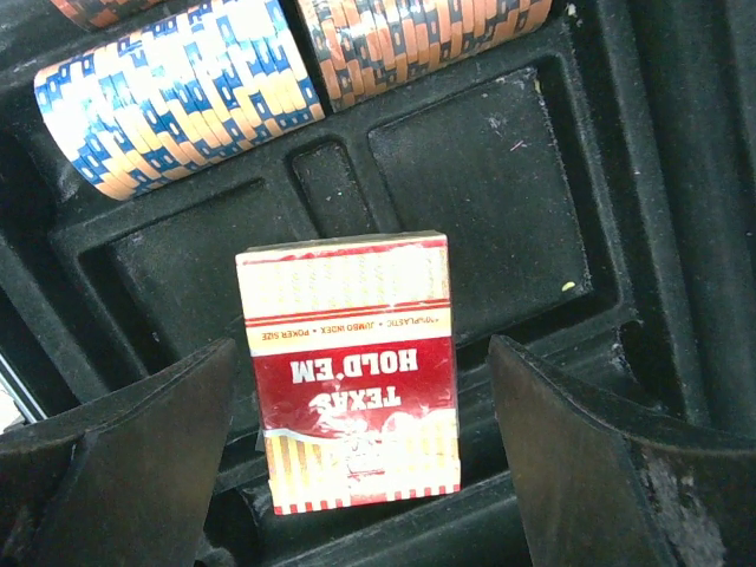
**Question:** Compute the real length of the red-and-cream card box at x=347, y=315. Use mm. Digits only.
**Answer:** 90

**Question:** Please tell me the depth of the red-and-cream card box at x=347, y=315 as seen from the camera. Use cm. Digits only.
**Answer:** 14.6

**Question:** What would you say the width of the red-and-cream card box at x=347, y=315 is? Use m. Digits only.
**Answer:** 0.064

